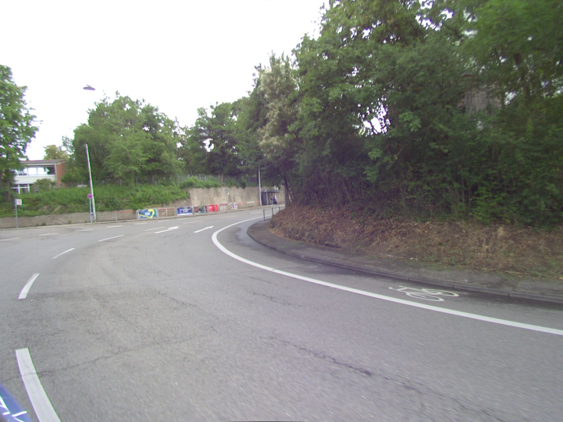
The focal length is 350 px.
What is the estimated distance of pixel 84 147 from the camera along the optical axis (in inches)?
1672

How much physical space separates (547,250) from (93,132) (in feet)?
154

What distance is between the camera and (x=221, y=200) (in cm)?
5103

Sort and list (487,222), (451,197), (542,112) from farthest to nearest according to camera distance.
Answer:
(451,197) → (487,222) → (542,112)

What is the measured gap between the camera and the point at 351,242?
1206 cm

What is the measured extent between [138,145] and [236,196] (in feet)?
61.7

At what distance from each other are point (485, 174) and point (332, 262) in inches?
202

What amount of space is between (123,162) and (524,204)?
43.5 metres

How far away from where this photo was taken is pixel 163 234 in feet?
64.0

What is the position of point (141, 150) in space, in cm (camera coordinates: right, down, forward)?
(-1654, -693, 4078)

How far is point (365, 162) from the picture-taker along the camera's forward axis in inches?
522

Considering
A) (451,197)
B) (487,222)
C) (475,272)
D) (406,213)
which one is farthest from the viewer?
(406,213)

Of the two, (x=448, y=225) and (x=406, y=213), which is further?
(x=406, y=213)

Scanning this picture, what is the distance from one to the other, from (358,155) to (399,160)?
240 centimetres

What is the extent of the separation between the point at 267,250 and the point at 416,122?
6519 mm

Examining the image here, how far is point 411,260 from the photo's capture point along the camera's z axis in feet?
31.3

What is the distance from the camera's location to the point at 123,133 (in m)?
45.1

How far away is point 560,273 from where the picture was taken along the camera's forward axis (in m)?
7.61

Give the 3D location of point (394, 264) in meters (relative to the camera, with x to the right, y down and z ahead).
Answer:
(2.94, 1.35, 9.28)

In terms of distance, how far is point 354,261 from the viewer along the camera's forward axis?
9.84 m

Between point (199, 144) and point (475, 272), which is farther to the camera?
point (199, 144)

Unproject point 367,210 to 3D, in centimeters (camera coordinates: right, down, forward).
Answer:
(325, -1, 1340)
